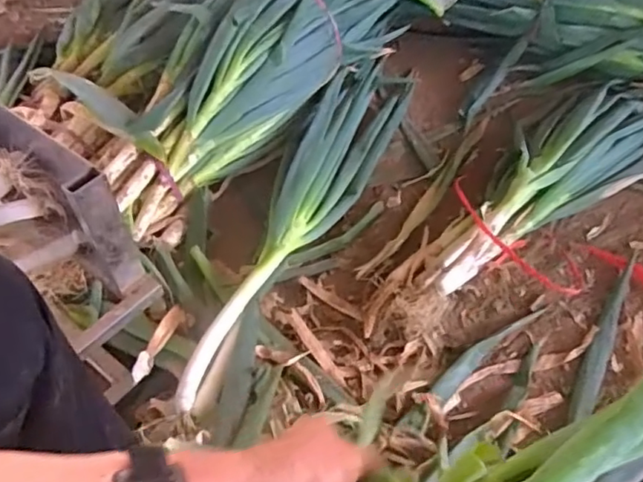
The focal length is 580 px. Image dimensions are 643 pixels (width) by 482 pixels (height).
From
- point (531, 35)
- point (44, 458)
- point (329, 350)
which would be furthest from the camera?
point (531, 35)

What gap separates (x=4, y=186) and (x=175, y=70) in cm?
42.5

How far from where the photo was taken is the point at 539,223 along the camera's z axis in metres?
1.01

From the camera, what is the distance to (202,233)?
3.258 feet

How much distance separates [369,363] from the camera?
848mm

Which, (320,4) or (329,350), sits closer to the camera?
(329,350)

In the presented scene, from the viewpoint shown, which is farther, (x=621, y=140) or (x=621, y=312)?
(x=621, y=140)

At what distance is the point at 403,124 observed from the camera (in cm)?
117.1

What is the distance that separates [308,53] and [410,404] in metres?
0.66

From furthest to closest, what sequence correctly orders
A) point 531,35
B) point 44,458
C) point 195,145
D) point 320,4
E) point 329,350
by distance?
point 531,35 → point 320,4 → point 195,145 → point 329,350 → point 44,458

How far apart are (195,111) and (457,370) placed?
1.952ft

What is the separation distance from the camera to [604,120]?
3.526 feet

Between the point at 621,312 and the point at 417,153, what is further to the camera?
the point at 417,153

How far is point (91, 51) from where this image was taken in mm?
1186

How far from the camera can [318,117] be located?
113.0 cm

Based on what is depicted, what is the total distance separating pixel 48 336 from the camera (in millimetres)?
449

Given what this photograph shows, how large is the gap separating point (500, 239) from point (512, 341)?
0.17m

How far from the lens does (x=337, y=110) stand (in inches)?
45.30

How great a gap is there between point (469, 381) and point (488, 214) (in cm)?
27.3

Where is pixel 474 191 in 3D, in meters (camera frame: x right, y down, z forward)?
(0.277, -0.090, 1.047)

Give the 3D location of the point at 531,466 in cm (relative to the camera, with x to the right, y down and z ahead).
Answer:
(13.1, 13.9, 36.0)

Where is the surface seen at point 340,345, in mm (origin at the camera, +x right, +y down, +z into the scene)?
(29, 156, 869)

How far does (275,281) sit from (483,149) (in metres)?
0.49
